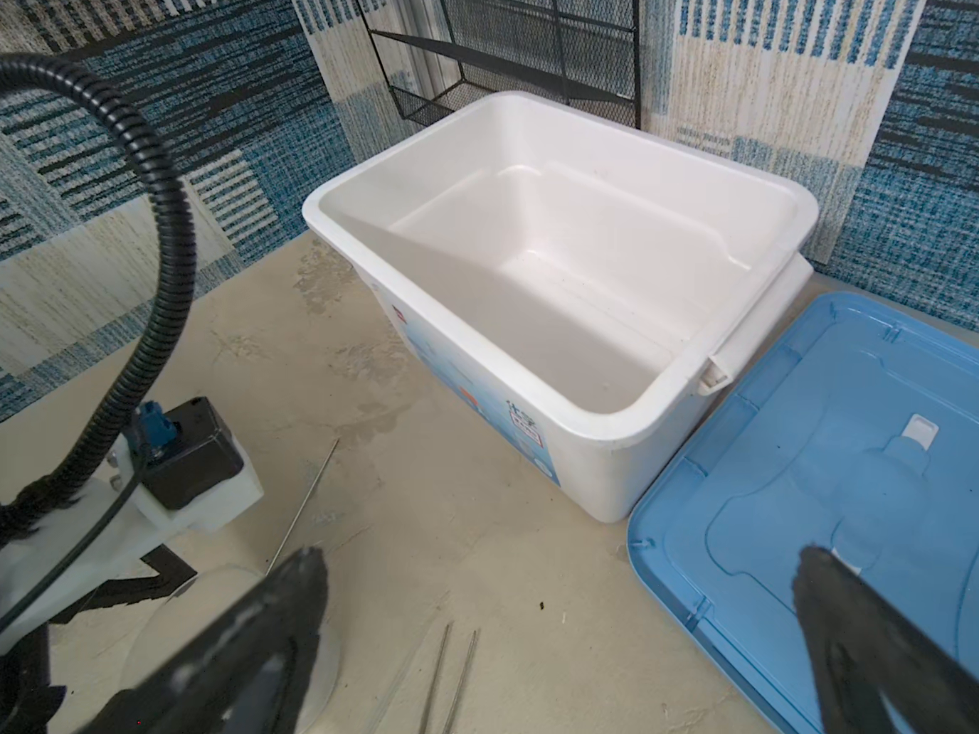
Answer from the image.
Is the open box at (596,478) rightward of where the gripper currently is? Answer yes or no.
Yes.

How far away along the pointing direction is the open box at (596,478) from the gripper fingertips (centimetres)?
About 15.0cm.

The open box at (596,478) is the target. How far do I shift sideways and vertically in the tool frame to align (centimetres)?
2.3cm to the right, then 12.4cm down.

